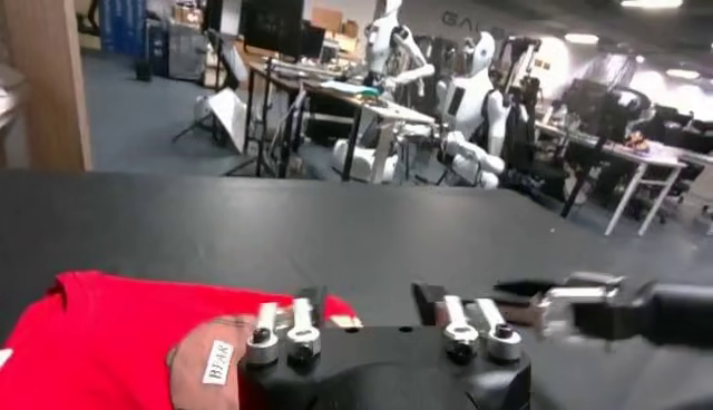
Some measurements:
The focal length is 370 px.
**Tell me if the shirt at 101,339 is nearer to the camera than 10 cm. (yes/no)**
no

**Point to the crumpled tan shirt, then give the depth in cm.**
crumpled tan shirt not found

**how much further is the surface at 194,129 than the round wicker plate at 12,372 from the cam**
not in view

